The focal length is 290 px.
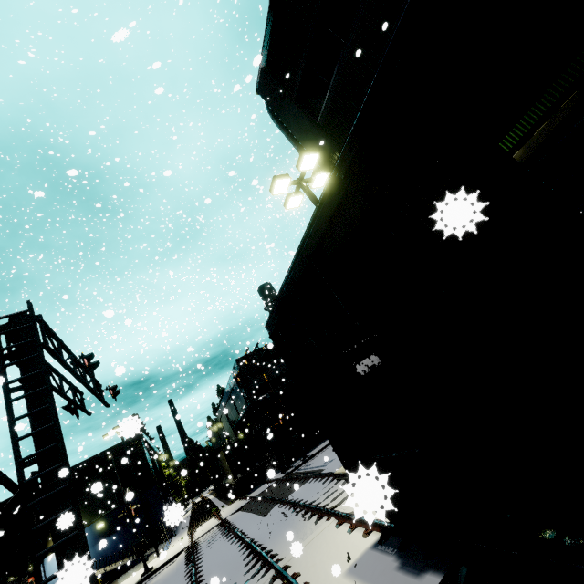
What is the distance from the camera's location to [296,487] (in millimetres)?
5551

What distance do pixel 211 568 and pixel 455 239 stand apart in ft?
48.4

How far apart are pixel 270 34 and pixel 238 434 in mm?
44581

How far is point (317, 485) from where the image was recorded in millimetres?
13977

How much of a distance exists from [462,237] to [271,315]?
4004mm

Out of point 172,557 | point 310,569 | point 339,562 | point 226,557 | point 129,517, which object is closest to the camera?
point 339,562

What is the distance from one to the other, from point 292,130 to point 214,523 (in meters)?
25.1

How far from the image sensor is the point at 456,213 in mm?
812

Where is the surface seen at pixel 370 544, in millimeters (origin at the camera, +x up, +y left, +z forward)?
(-5225, -1616, 6047)

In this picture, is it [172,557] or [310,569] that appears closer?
[310,569]

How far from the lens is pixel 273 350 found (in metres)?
31.5

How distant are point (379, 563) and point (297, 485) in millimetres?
1919

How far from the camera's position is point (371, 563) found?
5.41 m

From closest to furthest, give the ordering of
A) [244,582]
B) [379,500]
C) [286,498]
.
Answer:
[379,500] < [244,582] < [286,498]

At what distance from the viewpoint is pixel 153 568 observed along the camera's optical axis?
60.7 ft

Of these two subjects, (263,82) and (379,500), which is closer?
(379,500)

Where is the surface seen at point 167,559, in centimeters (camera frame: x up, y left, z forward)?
(-1668, 776, 1819)

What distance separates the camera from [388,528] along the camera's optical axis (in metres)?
5.95

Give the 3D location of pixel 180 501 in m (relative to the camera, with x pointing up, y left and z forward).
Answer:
(-34.90, 18.63, 48.66)

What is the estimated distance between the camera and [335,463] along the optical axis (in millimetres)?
16984

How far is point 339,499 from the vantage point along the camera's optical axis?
10016mm

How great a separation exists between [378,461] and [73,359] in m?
11.2

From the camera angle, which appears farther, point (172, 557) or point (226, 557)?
point (172, 557)
